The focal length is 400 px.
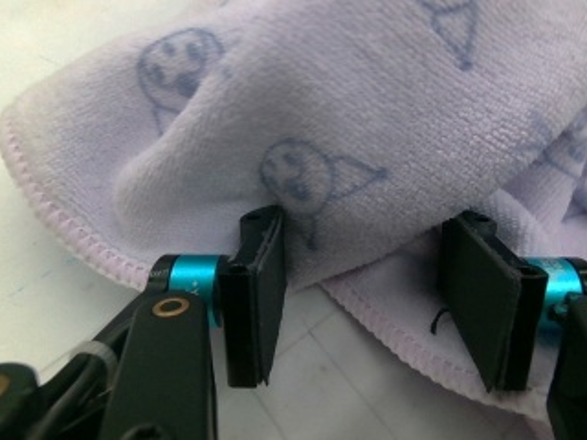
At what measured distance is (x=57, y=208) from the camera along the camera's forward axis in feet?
0.29

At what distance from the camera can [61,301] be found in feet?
0.37

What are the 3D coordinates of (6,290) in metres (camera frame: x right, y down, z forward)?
(-0.078, 0.019, 0.115)

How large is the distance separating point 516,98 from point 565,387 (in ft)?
0.17

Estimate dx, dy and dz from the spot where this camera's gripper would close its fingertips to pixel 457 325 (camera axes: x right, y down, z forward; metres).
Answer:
(0.016, 0.015, -0.031)

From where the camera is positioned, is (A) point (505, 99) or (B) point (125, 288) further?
(B) point (125, 288)

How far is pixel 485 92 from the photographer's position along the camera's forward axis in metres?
0.07

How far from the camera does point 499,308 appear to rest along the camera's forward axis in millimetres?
67

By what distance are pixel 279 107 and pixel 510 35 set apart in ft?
0.14

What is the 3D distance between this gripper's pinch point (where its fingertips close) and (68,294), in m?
0.08

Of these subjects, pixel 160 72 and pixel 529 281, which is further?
pixel 160 72

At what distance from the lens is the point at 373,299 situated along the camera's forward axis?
0.289ft

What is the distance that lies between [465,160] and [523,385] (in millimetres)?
42

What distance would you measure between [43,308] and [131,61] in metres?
0.07

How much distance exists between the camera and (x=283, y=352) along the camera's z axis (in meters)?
0.10

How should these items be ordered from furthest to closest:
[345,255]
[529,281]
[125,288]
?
[125,288] > [345,255] > [529,281]

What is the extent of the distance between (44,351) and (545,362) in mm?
115

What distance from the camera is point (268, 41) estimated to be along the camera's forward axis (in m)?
0.07

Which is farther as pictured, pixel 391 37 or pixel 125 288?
pixel 125 288

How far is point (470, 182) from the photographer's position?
7.3cm

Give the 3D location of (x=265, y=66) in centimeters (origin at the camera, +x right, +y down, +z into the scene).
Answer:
(-0.5, -2.8, 7.2)

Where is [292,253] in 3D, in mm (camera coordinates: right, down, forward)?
(0, 8, 89)

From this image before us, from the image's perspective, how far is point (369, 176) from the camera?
7.5cm

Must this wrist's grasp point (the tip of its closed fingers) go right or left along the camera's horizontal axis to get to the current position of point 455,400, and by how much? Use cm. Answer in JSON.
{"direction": "right", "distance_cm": 1.8}

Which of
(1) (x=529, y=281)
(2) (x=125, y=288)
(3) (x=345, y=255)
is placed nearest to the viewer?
(1) (x=529, y=281)

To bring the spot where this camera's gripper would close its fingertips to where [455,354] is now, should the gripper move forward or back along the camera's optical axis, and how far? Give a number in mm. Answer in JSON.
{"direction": "back", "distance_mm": 31}
